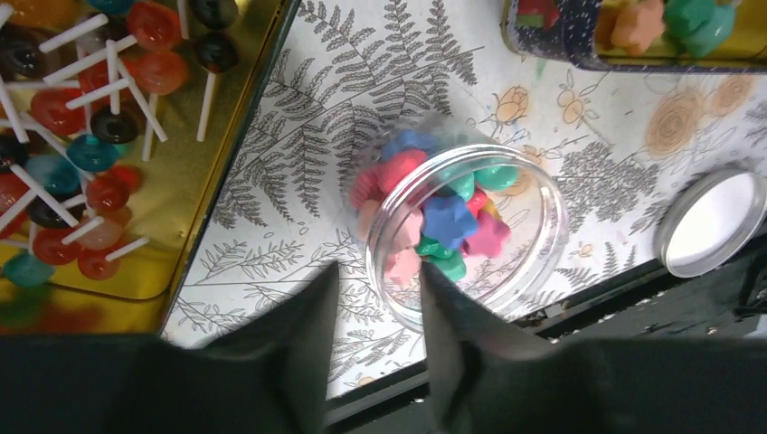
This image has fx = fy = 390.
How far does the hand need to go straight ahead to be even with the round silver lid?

roughly 10.3 centimeters

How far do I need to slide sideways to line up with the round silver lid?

24.5 centimeters to the right

